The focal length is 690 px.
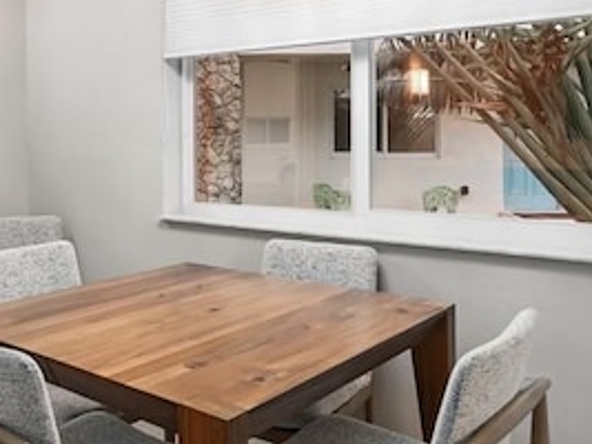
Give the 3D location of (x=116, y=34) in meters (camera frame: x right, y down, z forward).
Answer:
(-0.85, -0.88, 3.08)

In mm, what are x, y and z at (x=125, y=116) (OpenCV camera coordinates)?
(-805, -494, 3108)

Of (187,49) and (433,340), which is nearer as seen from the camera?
(433,340)

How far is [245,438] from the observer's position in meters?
1.34

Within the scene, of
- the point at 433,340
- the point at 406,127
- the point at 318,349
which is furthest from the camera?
the point at 406,127

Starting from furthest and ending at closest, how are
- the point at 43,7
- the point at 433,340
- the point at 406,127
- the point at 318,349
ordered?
the point at 43,7
the point at 406,127
the point at 433,340
the point at 318,349

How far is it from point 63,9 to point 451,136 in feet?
6.62

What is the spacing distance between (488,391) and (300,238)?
4.58ft

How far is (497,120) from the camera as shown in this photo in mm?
2396

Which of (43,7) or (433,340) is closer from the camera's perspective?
(433,340)

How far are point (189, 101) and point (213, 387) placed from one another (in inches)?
74.2

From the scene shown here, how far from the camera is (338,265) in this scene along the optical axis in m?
2.49

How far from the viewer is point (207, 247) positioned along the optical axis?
293 cm

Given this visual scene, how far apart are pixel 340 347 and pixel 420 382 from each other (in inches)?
20.2

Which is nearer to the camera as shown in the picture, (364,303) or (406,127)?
(364,303)

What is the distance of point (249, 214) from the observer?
2.95 metres

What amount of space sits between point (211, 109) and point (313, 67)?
21.9 inches

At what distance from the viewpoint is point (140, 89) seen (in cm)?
304

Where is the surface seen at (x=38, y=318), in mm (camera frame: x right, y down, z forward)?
(-730, 272, 1888)

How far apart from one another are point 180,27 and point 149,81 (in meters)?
0.30

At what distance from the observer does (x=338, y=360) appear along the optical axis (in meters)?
1.63

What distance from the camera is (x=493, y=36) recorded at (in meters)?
2.37

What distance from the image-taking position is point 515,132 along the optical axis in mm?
2373
